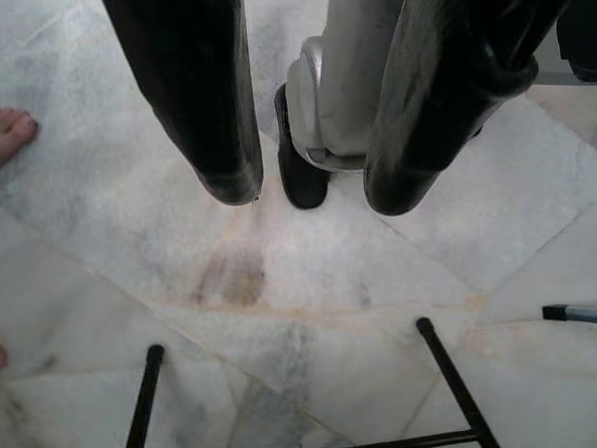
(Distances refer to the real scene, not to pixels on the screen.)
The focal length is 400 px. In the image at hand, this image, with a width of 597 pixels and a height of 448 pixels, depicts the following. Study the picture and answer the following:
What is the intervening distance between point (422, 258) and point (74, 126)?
56.9 centimetres

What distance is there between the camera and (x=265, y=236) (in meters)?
0.615

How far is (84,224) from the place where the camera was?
59.7cm

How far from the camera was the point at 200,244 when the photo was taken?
60.8 cm

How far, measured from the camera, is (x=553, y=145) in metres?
0.642

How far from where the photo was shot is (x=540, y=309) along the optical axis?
25.02 inches

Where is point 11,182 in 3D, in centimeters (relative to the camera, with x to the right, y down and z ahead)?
(-42.4, -6.2, 59.4)

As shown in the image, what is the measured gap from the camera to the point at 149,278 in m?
0.605

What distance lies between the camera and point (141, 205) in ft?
1.979

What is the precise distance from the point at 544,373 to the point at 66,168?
820mm

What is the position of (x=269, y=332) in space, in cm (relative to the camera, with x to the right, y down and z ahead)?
(-4.4, 16.8, 61.5)

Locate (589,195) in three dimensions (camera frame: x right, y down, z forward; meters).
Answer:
(0.482, -0.048, 0.643)

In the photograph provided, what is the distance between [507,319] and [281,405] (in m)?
0.388

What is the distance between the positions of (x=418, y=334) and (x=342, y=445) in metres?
0.213

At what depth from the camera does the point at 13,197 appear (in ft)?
1.950

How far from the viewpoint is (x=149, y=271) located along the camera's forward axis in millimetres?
604

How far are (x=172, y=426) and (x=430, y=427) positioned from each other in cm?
40.5

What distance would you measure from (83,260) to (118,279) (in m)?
0.058
